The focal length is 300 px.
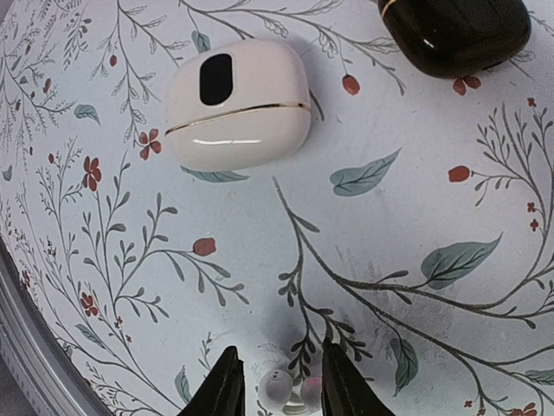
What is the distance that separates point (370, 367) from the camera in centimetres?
9.8

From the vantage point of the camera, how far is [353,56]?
0.319ft

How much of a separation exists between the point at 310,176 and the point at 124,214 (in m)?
0.092

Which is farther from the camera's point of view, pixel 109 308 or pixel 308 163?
pixel 109 308

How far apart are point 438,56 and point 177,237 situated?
0.120 m

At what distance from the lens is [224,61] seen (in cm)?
8.7

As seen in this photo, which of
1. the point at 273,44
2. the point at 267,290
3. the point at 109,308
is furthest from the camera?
the point at 109,308

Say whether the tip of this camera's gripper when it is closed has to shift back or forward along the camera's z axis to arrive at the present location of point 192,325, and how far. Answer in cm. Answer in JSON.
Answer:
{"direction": "forward", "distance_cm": 2.7}

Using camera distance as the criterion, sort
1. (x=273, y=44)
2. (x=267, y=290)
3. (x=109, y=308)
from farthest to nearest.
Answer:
(x=109, y=308) → (x=267, y=290) → (x=273, y=44)

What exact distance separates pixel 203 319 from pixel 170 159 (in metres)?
0.071

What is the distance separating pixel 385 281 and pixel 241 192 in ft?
0.204

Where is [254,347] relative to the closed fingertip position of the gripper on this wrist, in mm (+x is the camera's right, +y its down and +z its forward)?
(-11, 6, 19)

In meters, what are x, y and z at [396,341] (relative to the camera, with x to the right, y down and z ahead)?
(0.044, 0.050, 0.095)

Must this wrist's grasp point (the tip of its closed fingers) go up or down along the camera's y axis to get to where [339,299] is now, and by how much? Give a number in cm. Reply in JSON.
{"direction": "up", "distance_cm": 1.9}

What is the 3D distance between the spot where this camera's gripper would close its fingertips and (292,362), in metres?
0.018

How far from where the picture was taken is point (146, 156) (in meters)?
0.126

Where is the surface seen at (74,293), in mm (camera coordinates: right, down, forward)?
(-127, 54, 148)

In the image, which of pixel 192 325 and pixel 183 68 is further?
pixel 192 325

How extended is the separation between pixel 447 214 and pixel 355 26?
0.077 m

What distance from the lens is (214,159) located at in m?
0.095

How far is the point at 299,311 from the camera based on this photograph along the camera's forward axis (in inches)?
4.17

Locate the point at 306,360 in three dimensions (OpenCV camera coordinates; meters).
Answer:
(0.011, 0.061, 0.105)

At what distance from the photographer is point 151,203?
4.92 inches

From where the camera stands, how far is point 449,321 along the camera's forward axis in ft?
0.292

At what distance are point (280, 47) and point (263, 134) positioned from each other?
30mm

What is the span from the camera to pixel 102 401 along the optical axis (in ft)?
0.488
